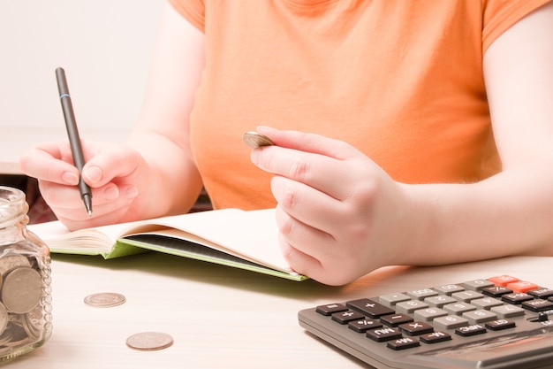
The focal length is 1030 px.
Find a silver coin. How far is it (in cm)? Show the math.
Position in the image: (149, 341)
Opposite edges: (126, 342), (172, 340)
Size in the image = √((172 - 126)² + (342 - 340)²) = 46 px
Actual size ≈ 2.7 cm
Distance from the camera = focal length × actual size / size in the image = 1030 × 2.7 / 46 = 60.5 cm
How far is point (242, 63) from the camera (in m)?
1.028
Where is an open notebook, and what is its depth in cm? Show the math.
Position in the image: (182, 238)
Opposite edges: (28, 227), (277, 243)
Size in the image = √((277 - 28)² + (243 - 227)²) = 250 px
Actual size ≈ 18.5 cm
Distance from the camera = focal length × actual size / size in the image = 1030 × 18.5 / 250 = 76.2 cm
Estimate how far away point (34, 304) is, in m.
0.578
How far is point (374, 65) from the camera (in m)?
0.969
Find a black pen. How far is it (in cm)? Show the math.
Position in the image: (73, 137)
Opposite edges: (59, 68), (89, 215)
Size in the image = √((89 - 59)² + (215 - 68)²) = 150 px
Actual size ≈ 12.8 cm
Distance from the camera = focal length × actual size / size in the image = 1030 × 12.8 / 150 = 87.9 cm
